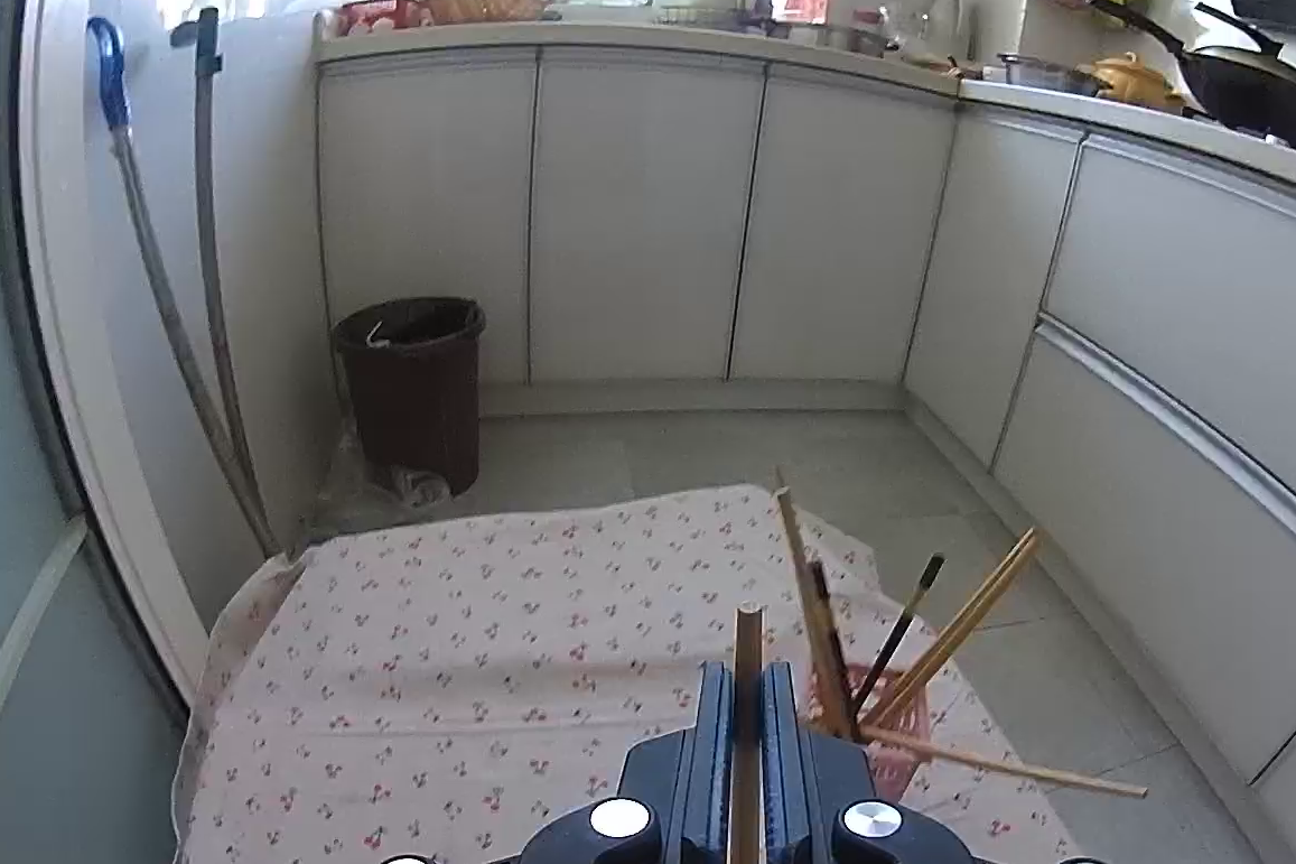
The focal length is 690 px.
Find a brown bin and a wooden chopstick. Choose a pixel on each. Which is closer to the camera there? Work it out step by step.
Brown bin: at (404, 352), depth ~ 89.2 cm
Wooden chopstick: at (1015, 559), depth ~ 39.7 cm
Comparison: 39.7 < 89.2
Closer: wooden chopstick
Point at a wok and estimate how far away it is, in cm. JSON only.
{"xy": [1245, 90], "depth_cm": 70.9}
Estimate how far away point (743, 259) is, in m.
1.250
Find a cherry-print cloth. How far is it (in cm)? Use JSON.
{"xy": [448, 686], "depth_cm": 47.1}
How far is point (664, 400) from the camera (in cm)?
139.7
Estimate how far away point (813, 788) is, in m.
0.088
